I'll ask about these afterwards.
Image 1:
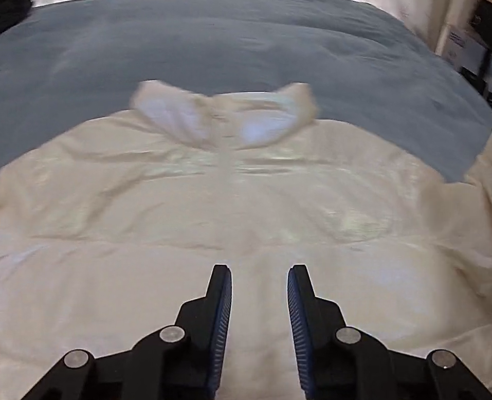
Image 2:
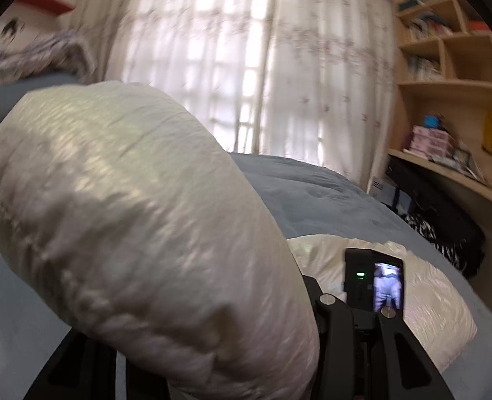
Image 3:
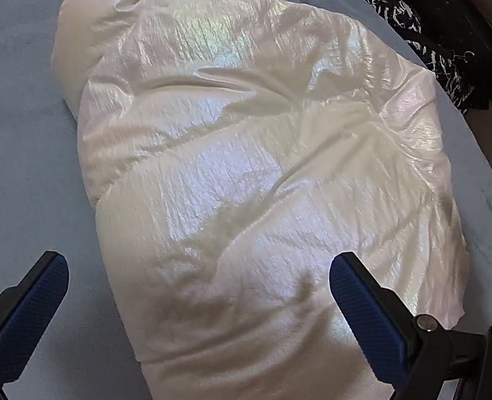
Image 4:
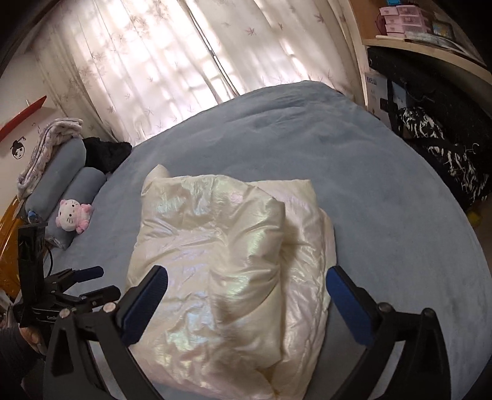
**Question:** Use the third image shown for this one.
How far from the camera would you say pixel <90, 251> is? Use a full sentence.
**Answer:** The distance from the camera to pixel <90, 251> comes out to 7.9 inches.

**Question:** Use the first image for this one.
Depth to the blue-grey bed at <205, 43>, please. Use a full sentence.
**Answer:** From the lens, the blue-grey bed at <205, 43> is about 22.7 inches away.

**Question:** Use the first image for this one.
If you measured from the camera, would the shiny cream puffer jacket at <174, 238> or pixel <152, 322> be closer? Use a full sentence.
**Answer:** Between the shiny cream puffer jacket at <174, 238> and pixel <152, 322>, the lens is nearest to pixel <152, 322>.

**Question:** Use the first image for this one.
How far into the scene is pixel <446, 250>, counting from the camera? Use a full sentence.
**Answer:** Pixel <446, 250> sits 11.0 inches from the camera.

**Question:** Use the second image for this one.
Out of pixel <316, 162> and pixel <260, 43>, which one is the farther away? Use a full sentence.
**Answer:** Of pixel <316, 162> and pixel <260, 43>, the more remote from the camera is pixel <316, 162>.

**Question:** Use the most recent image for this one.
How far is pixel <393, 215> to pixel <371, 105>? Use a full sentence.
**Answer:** Measured point to point, pixel <393, 215> and pixel <371, 105> are 38.9 inches apart.

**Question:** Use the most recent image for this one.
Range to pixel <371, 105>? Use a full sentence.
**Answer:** By my estimate, pixel <371, 105> is 31.5 inches from the camera.

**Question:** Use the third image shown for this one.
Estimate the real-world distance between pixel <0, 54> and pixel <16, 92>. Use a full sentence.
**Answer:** From pixel <0, 54> to pixel <16, 92> it is 3.5 inches.

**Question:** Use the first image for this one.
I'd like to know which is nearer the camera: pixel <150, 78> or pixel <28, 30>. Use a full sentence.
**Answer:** Between pixel <150, 78> and pixel <28, 30>, the one closer to the camera is pixel <150, 78>.

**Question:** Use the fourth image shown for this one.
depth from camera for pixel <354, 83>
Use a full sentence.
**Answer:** Looking through the camera, pixel <354, 83> is about 29.1 inches away.

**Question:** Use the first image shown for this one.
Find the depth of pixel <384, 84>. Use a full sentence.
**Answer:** The range from the camera to pixel <384, 84> is 21.2 inches.

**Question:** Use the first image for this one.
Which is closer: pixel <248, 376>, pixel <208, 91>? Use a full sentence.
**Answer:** From the camera's viewpoint, the closer of pixel <248, 376> and pixel <208, 91> is pixel <248, 376>.

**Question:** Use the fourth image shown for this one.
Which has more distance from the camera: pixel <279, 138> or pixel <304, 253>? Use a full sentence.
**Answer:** From the camera's viewpoint, the farther of pixel <304, 253> and pixel <279, 138> is pixel <279, 138>.

